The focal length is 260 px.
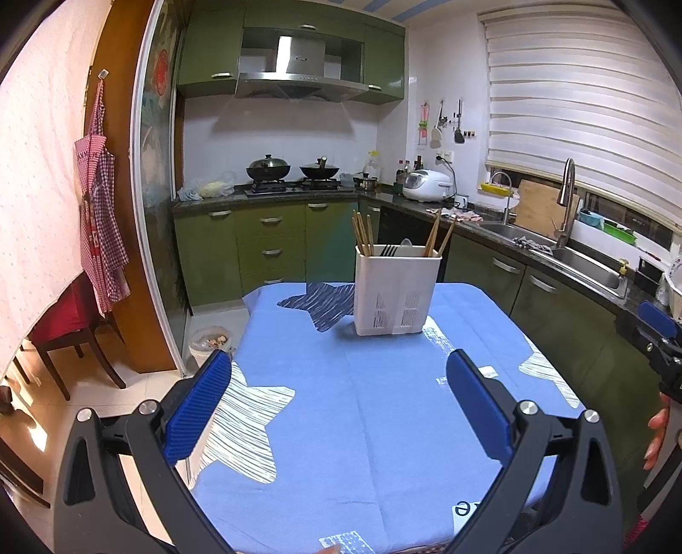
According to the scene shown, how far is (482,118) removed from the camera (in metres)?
1.280

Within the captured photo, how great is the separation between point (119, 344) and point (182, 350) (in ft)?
1.889

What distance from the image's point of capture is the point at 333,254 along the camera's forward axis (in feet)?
6.393

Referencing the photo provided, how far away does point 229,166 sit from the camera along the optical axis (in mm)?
1830

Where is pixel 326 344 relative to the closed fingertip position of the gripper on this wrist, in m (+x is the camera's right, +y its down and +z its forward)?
(-0.021, 0.079, 0.325)

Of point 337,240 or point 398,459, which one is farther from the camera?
point 337,240

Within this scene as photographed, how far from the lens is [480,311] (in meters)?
0.564

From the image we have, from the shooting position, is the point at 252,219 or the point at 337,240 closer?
the point at 252,219

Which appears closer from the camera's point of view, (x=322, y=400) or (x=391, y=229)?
(x=322, y=400)

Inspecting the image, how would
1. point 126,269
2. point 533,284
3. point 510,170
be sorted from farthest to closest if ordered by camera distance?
1. point 510,170
2. point 126,269
3. point 533,284

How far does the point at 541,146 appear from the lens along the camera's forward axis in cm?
102.0

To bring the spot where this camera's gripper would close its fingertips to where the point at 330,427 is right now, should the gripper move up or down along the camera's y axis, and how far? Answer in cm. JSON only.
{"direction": "down", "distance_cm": 15.4}

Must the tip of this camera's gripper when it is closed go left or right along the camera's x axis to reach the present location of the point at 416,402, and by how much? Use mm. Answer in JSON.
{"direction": "right", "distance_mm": 112}

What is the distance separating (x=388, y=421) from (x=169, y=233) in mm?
1565

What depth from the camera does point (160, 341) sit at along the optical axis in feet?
3.533

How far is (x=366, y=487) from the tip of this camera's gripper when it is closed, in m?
0.215

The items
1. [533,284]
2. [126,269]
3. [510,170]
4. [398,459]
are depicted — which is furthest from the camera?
[510,170]

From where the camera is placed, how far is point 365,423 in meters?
0.305

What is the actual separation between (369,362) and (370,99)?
7.468 feet

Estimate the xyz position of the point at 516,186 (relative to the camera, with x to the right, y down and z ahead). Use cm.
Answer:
(111.1, -58.7, 128.2)

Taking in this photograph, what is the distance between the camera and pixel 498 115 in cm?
121.9

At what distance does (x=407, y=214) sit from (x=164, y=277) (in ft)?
4.463

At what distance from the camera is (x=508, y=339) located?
46.0 centimetres

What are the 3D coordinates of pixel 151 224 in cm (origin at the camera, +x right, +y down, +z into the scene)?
(-89.4, -26.8, 100.7)

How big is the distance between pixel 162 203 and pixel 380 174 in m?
1.848

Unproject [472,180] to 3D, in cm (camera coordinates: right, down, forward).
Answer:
(89.2, -66.7, 149.5)

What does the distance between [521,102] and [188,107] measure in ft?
7.745
